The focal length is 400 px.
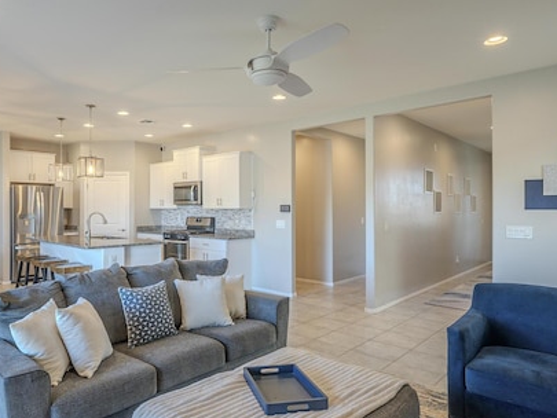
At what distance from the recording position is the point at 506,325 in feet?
10.4

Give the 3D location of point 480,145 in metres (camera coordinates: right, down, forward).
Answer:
(4.37, -1.42, 9.68)

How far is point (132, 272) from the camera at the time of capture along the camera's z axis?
3.07m

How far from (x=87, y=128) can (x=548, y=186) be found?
6.30 meters

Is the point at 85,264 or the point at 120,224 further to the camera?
the point at 120,224

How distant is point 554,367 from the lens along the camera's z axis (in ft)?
8.83

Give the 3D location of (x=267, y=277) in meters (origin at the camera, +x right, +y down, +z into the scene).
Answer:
(-0.21, 1.09, 6.54)

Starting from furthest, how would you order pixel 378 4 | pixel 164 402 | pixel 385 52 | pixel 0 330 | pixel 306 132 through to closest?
pixel 306 132 > pixel 385 52 > pixel 378 4 > pixel 0 330 > pixel 164 402

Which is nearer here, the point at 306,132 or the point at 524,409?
the point at 524,409

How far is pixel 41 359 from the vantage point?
2023mm

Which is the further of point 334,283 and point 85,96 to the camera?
point 334,283

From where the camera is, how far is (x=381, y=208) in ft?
18.7

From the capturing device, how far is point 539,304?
122 inches

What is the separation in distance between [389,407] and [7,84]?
14.9 ft

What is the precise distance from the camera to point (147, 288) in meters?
2.88

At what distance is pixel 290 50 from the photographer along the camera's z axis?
8.53ft

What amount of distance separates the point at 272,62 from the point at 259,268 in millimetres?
4378

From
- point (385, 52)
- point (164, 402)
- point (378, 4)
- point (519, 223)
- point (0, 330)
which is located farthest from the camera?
point (519, 223)

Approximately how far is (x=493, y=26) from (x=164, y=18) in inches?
96.2

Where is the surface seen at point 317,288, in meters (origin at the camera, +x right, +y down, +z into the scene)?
(0.62, 1.38, 7.26)

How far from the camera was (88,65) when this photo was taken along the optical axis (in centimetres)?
355

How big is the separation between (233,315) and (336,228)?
4.55 meters

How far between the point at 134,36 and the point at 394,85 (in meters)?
2.90
